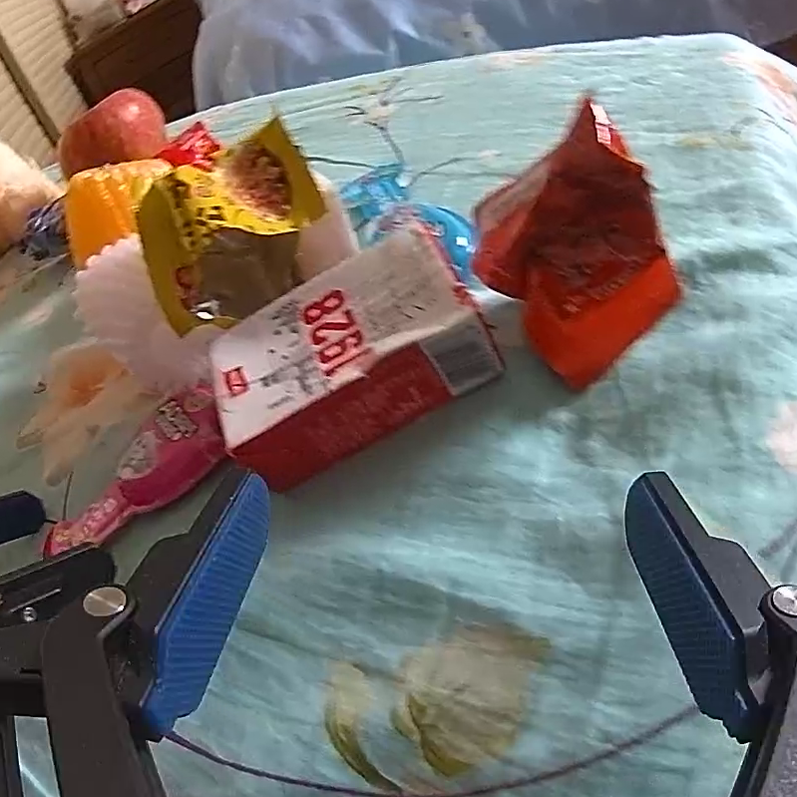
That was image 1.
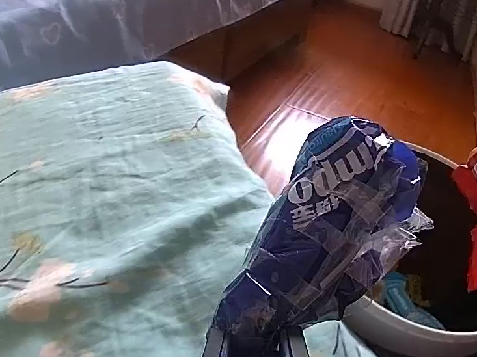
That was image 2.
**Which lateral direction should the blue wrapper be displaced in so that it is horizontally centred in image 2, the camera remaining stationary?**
left

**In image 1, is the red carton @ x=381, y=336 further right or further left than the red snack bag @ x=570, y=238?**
left

